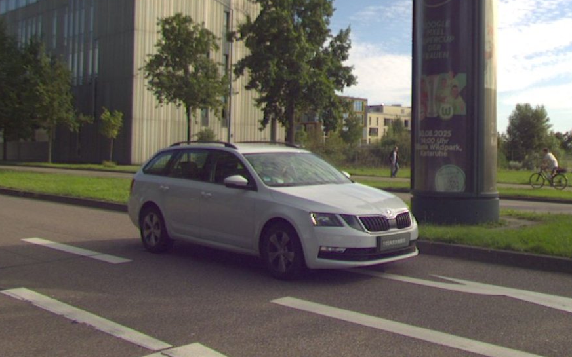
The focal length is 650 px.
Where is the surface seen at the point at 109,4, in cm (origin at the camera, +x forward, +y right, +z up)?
(6410, -1656, 1620)

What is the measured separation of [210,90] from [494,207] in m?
30.6

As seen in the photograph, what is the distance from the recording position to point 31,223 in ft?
44.0

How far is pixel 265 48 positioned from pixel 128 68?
30.8 meters

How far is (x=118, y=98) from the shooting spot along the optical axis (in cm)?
6265

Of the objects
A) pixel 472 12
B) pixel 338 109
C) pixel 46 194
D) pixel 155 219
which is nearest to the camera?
pixel 155 219

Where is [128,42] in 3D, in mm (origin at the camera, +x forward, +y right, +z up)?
(61499, -14201, 12157)

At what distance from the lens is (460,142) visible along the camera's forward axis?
10353mm

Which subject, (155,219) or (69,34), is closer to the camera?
(155,219)

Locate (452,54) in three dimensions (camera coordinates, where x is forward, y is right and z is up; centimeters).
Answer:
(1033, 272, 197)

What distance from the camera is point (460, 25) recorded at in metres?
10.3

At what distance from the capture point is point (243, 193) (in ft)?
25.3

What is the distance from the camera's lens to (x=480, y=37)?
402 inches

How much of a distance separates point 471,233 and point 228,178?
11.1ft

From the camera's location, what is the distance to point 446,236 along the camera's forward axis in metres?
8.67

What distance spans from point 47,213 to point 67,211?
0.57 m

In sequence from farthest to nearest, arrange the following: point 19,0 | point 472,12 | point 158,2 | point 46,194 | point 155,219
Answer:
point 19,0
point 158,2
point 46,194
point 472,12
point 155,219

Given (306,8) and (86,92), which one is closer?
(306,8)

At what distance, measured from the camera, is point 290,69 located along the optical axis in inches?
1336

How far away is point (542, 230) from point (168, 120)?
56072 mm

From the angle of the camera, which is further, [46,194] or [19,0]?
[19,0]

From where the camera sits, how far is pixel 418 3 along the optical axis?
10.8m

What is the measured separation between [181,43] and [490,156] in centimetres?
3220
